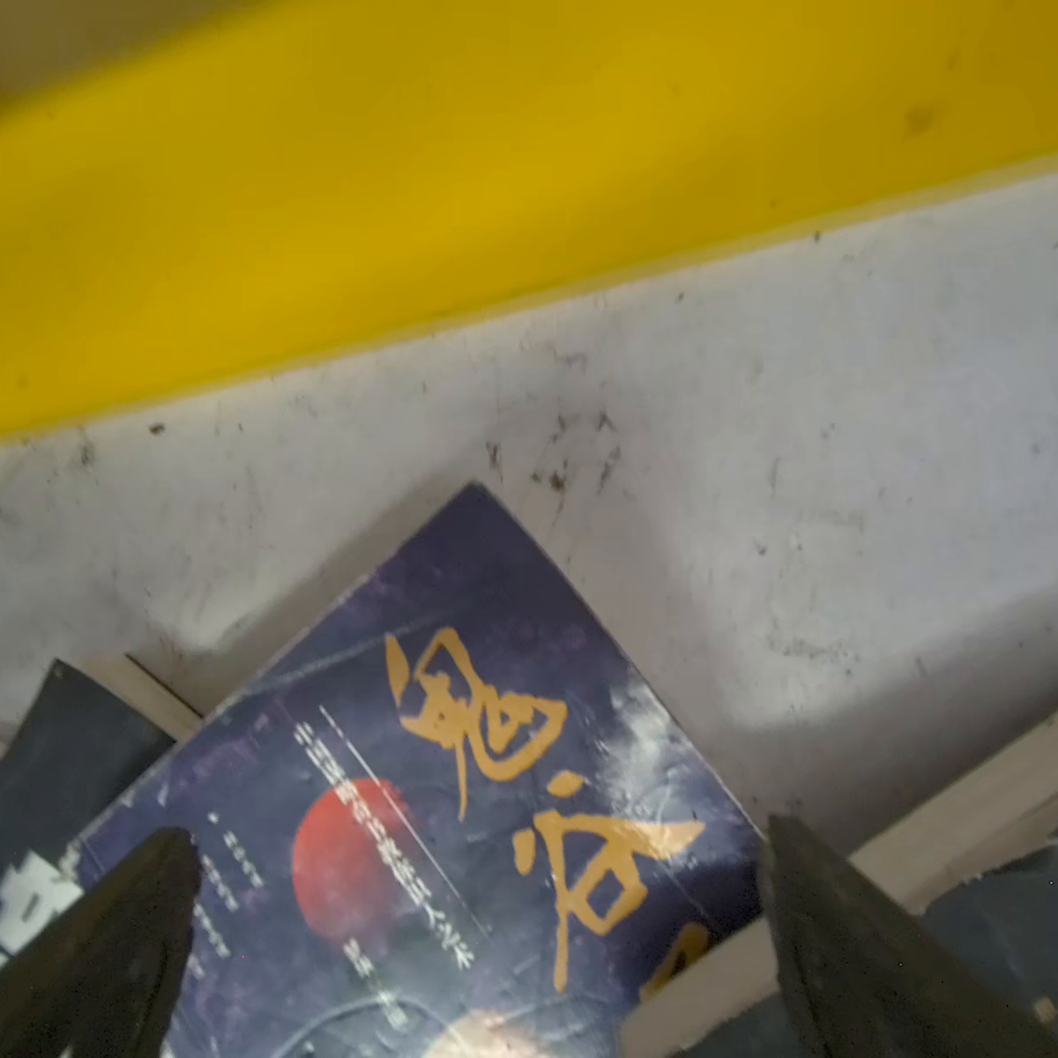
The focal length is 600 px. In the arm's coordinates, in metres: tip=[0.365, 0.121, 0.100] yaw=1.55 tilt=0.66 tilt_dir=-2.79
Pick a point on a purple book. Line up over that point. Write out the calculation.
Purple book: pixel (459, 733)
Going straight down, the gripper lands at: (524, 760)
Offset right in the image ≈ -0.016 m
Offset up in the image ≈ 0.006 m
Image right, in the arm's axes = (cos(yaw), sin(yaw)) = (cos(1.55), sin(1.55)) = (0.021, 1.000)
Image up, in the arm's axes = (-sin(yaw), cos(yaw)) = (-1.000, 0.021)
Move = offset right * image right + offset up * image up = -0.016 * (0.021, 1.000) + 0.006 * (-1.000, 0.021) = (-0.006, -0.016) m
New position = tip + move = (0.365, 0.121) + (-0.006, -0.016) = (0.359, 0.105) m
Distance to move = sqrt((-0.006)^2 + (-0.016)^2) = 0.017 m
Lined up before moving (within 0.02 m)? 0.017 < 0.02, so yes
